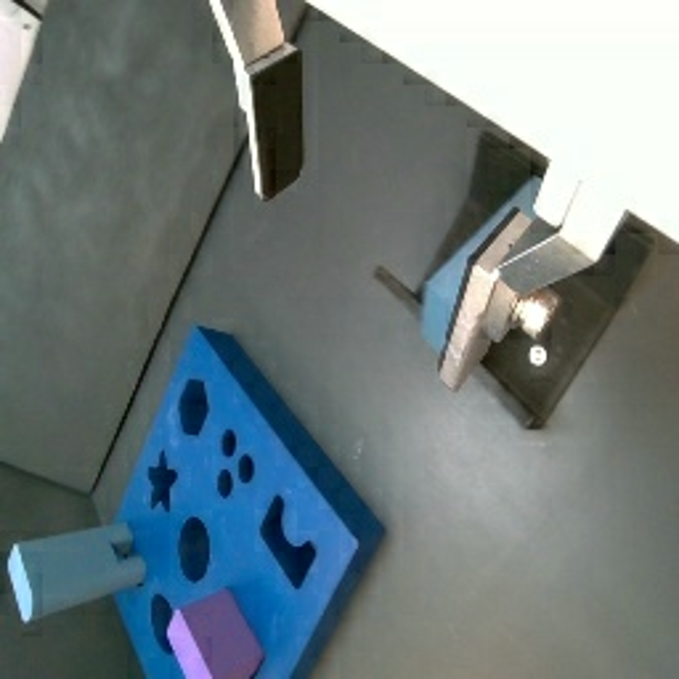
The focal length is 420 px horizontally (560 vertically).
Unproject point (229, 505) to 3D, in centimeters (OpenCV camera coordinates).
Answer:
(-8.9, 10.6, 36.0)

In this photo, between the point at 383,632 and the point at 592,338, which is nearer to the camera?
the point at 592,338

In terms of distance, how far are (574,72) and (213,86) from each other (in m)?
0.45

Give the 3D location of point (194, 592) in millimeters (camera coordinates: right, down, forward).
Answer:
(-123, 169, 370)

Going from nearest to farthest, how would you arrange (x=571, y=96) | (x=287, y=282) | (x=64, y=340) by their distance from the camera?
(x=571, y=96), (x=287, y=282), (x=64, y=340)

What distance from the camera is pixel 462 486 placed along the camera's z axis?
0.31m

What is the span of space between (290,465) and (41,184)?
36.3cm

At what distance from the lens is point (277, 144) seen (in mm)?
153

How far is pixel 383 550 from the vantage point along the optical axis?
13.19 inches

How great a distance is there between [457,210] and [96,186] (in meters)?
0.38

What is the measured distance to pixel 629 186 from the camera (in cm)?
6.4

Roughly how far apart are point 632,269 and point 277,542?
0.957 feet

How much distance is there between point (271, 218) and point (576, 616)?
14.25 inches

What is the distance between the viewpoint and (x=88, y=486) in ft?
1.79

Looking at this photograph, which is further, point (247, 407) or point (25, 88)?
point (25, 88)

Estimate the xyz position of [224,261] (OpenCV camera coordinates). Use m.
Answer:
(-0.121, -0.069, 0.468)

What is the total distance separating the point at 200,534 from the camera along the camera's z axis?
40.8 centimetres

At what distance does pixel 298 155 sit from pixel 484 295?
3.69 inches

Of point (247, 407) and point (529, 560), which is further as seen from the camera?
point (247, 407)

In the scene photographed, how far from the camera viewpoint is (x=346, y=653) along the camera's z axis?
342mm

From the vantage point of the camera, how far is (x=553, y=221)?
9.2 cm

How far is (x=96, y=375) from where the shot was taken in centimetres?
50.8

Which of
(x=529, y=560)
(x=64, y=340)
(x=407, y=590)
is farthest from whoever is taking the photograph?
(x=64, y=340)
